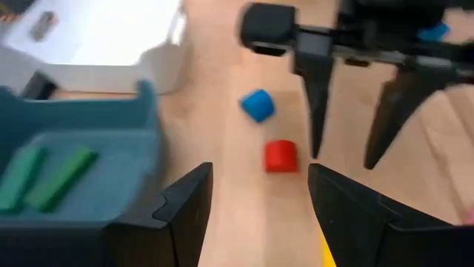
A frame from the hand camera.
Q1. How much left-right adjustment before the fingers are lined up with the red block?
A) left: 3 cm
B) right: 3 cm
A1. B) right: 3 cm

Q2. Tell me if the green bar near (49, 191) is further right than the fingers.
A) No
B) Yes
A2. A) No

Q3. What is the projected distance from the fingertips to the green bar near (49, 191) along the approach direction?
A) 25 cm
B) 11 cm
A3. B) 11 cm

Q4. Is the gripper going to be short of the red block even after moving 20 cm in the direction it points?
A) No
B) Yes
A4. A) No

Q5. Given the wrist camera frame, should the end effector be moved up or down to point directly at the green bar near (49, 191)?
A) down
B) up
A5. A) down

